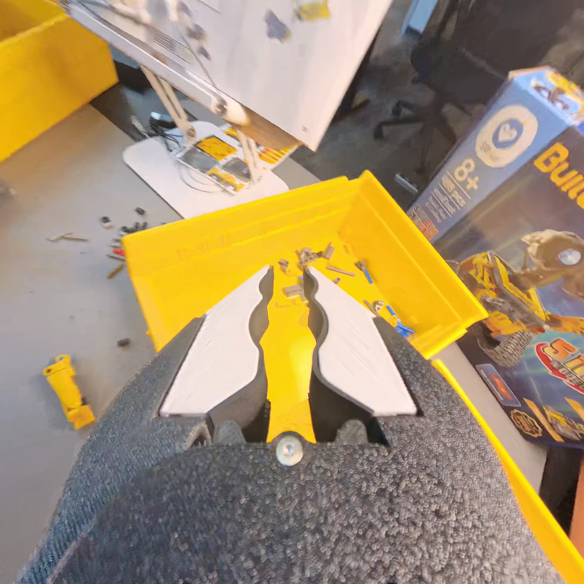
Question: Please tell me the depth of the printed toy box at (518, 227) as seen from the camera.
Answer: It's about 0.226 meters away.

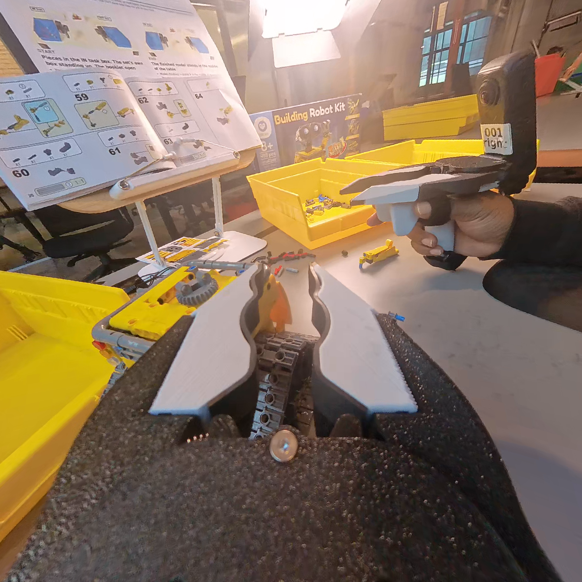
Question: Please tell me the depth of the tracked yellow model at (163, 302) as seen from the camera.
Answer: It's about 0.172 meters away.

